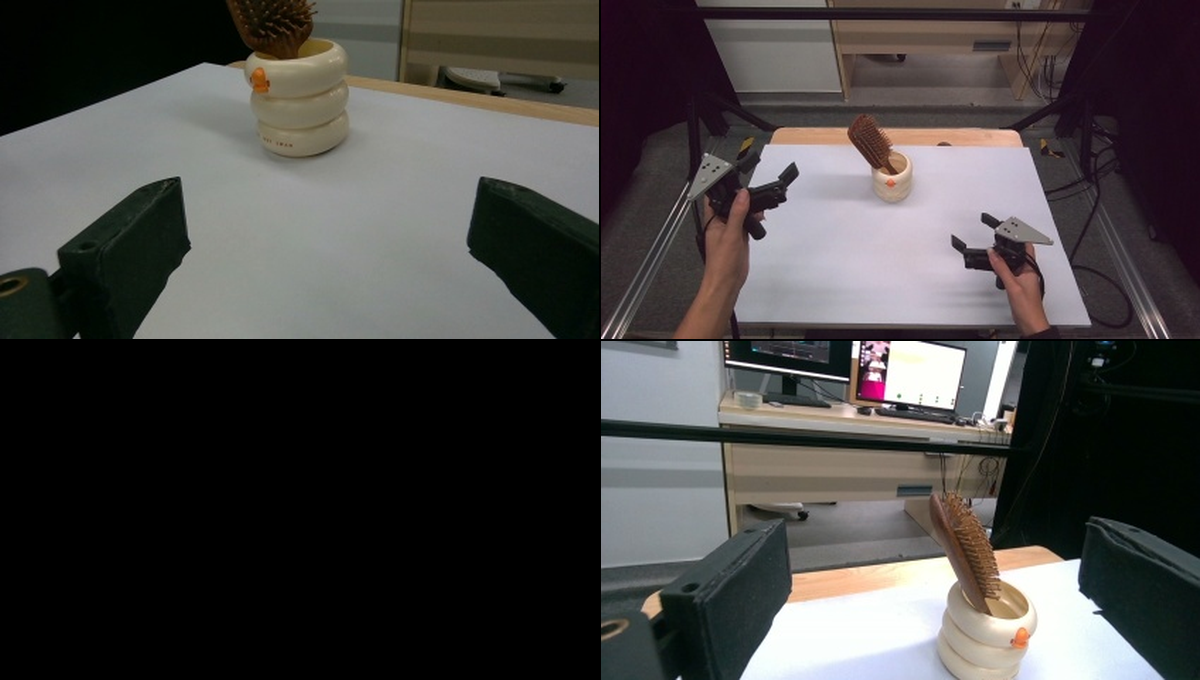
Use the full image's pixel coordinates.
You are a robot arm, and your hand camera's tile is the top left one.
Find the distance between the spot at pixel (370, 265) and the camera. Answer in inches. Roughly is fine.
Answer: It's 8 in away.
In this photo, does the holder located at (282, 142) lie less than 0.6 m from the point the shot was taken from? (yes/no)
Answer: Yes
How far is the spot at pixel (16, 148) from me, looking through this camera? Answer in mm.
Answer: About 405 mm.
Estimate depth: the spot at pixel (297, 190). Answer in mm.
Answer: It's roughly 276 mm from the lens.
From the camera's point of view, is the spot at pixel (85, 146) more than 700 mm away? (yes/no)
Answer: No
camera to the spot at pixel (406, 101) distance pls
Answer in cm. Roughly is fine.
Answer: It's about 41 cm away.
